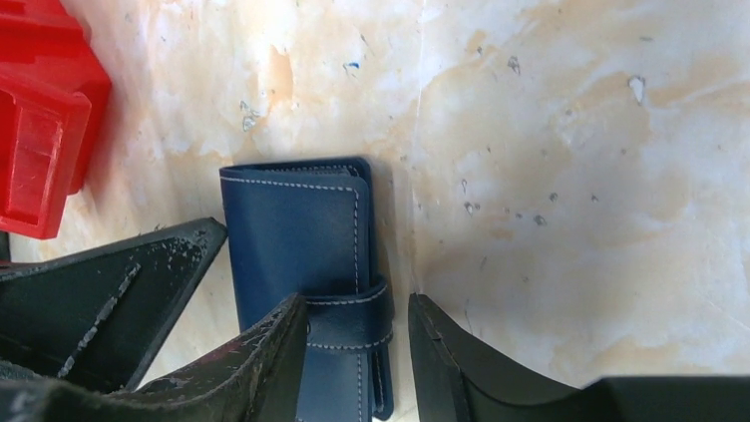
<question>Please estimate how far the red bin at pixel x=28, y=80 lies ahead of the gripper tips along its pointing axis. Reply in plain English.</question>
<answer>Looks like 10 centimetres.</answer>
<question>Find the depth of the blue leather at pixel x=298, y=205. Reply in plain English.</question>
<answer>Its depth is about 16 centimetres.</answer>
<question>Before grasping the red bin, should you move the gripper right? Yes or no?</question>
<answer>No</answer>
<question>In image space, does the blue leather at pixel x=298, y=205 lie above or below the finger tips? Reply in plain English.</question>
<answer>The blue leather at pixel x=298, y=205 appears above the finger tips in the picture.</answer>
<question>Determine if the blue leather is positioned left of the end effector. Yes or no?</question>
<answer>Yes</answer>
